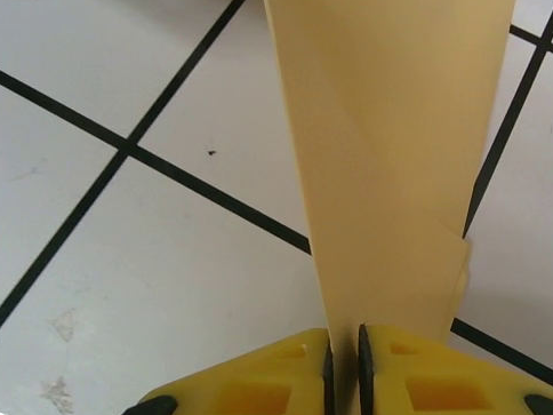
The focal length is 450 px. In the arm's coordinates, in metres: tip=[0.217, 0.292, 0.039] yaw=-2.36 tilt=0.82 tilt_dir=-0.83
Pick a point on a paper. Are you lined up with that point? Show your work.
Paper: at (390, 37)
Going straight down, the gripper lands at: (344, 351)
Offset right in the image ≈ 0.017 m
Offset up in the image ≈ 0.096 m
Image right, in the arm's axes = (cos(yaw), sin(yaw)) = (cos(-2.36), sin(-2.36)) = (-0.710, -0.704)
Image up, in the arm's axes = (-sin(yaw), cos(yaw)) = (0.704, -0.710)
Move = offset right * image right + offset up * image up = 0.017 * (-0.710, -0.704) + 0.096 * (0.704, -0.710) = (0.056, -0.080) m
Goal = tip + move = (0.217, 0.292) + (0.056, -0.080) = (0.273, 0.212) m
Distance to move = sqrt(0.056^2 + (-0.080)^2) = 0.098 m
Lined up (within 0.02 m)? 0.098 >= 0.02, so no
